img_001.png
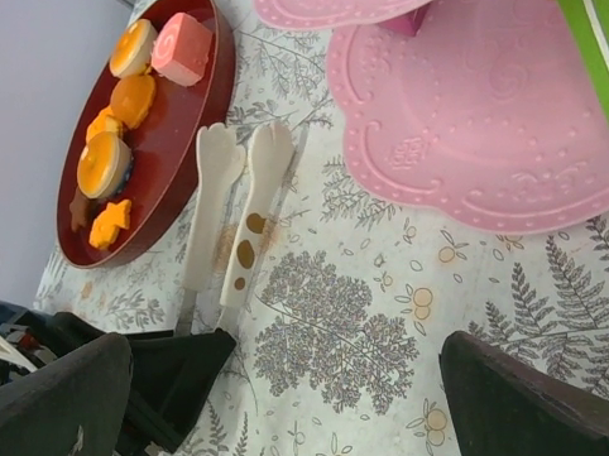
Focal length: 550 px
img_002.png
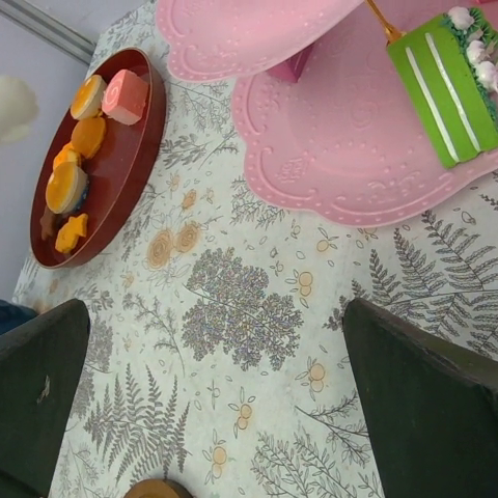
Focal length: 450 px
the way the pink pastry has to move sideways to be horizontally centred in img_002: right.
